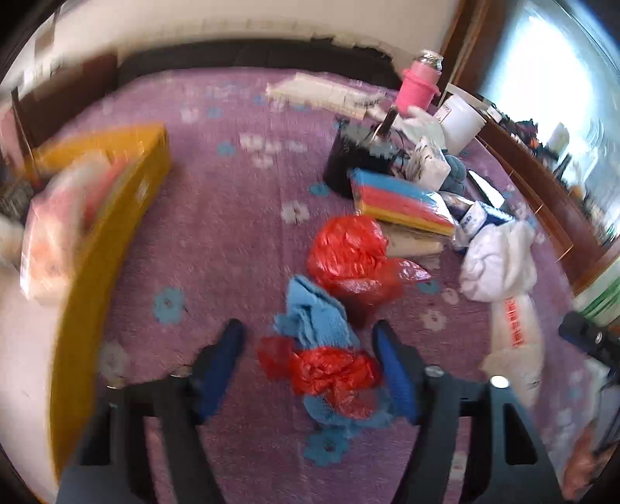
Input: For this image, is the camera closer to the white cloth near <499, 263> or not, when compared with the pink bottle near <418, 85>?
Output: yep
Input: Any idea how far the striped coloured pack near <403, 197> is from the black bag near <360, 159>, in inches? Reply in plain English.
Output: The striped coloured pack near <403, 197> and the black bag near <360, 159> sit about 1.8 inches from each other.
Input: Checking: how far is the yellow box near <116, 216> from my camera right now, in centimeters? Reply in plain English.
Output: Along the camera's viewing axis, the yellow box near <116, 216> is 10.8 centimeters out.
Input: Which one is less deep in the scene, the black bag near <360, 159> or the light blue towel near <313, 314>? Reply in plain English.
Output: Comparing the black bag near <360, 159> and the light blue towel near <313, 314>, the smaller distance from the camera belongs to the light blue towel.
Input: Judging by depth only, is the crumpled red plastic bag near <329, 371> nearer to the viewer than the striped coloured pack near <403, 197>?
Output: yep
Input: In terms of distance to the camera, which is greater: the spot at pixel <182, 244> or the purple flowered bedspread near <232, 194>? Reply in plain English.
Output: Looking at the spot at pixel <182, 244> and the purple flowered bedspread near <232, 194>, the one further back is the purple flowered bedspread near <232, 194>.
